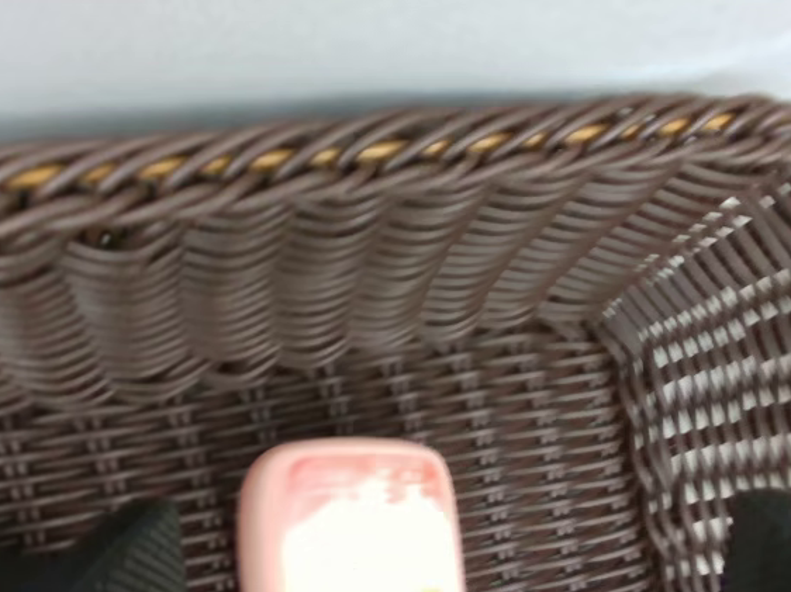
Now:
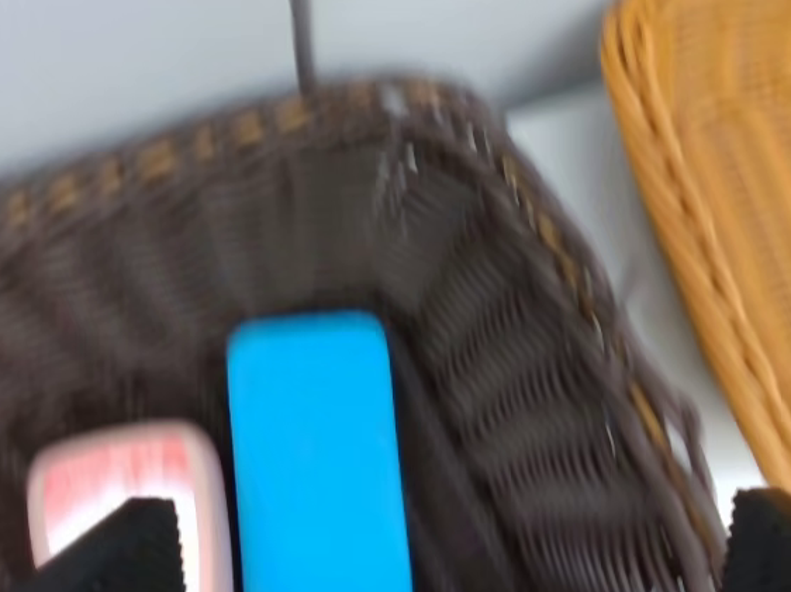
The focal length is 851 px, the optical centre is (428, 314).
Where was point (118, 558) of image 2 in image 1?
on the gripper
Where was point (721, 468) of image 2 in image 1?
out of view
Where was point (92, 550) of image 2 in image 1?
on the gripper
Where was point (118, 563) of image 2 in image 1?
on the gripper
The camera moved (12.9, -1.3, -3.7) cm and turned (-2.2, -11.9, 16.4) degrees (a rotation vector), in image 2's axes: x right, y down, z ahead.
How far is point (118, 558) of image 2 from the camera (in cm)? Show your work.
Match in image 1: it moves with the camera, so can't triangulate
Depth ~ 10.1 cm
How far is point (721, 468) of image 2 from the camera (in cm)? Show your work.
Match in image 1: out of view, so can't triangulate
Depth ~ 27.5 cm
